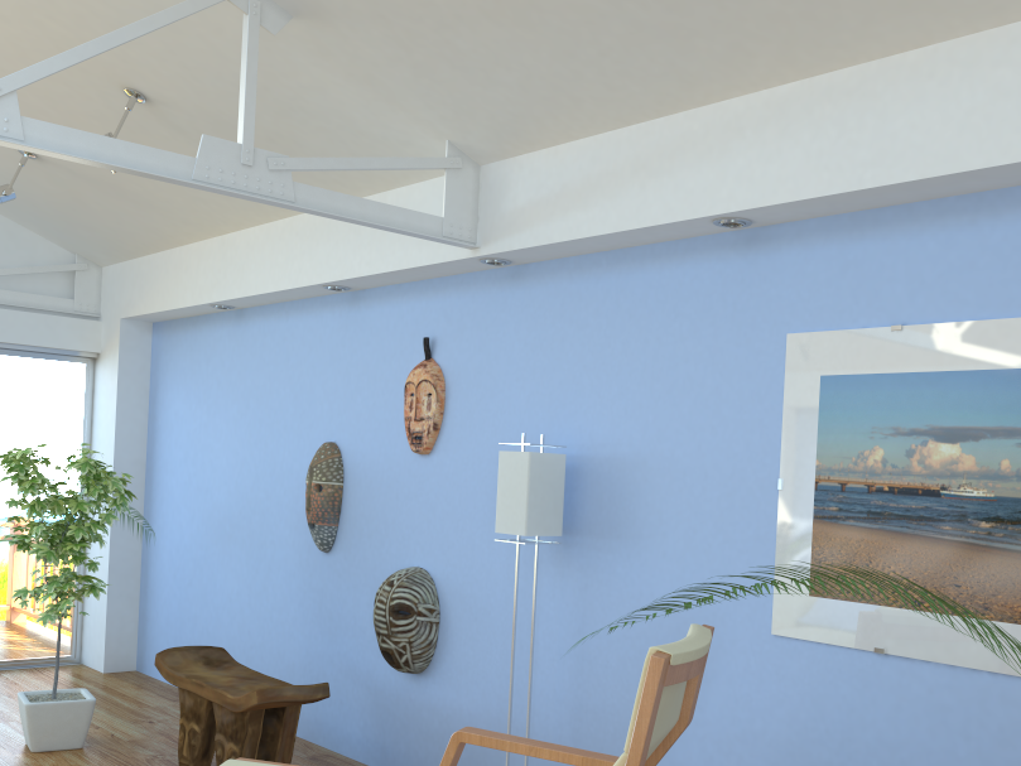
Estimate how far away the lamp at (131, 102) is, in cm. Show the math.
Endpoints: (134, 88), (113, 138)
Physical span ≈ 22.7 cm
Span in the image = √((134 - 113)² + (138 - 88)²) = 54 px
Focal length ≈ 1120 px
Depth = focal length × physical span / span in the image = 1120 × 22.7 / 54 = 470.8 cm
